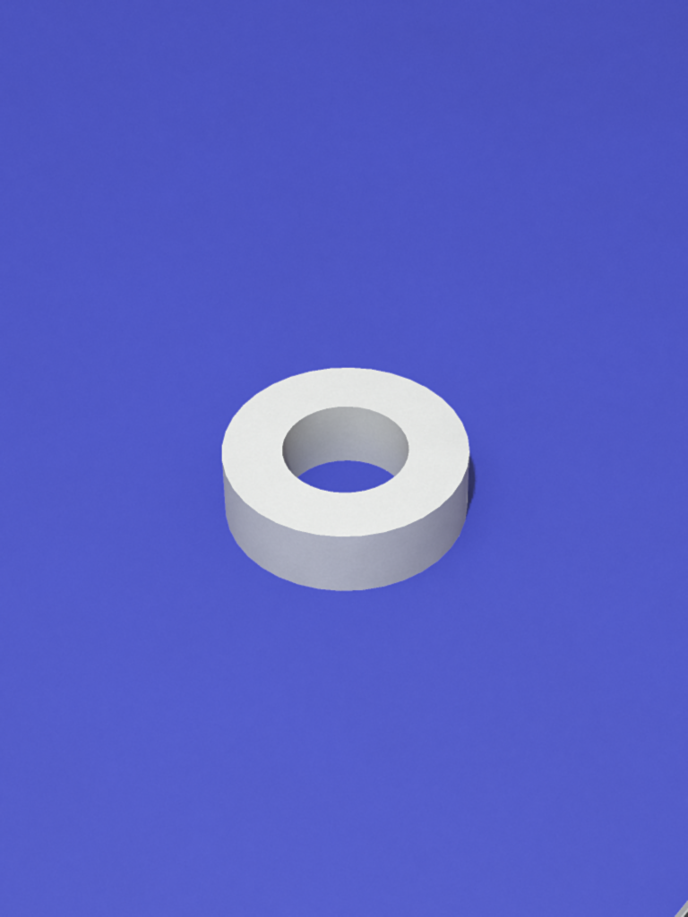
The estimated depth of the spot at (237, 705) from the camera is 52.0 cm.
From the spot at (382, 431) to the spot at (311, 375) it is 2.5 cm.
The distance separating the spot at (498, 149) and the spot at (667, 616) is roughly 19.8 cm.
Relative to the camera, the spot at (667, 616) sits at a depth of 53.9 cm.
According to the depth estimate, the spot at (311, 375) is 57.6 cm from the camera.
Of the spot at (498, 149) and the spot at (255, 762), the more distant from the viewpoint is the spot at (498, 149).
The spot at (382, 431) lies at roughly 56.9 cm from the camera.
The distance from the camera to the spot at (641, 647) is 53.2 cm.
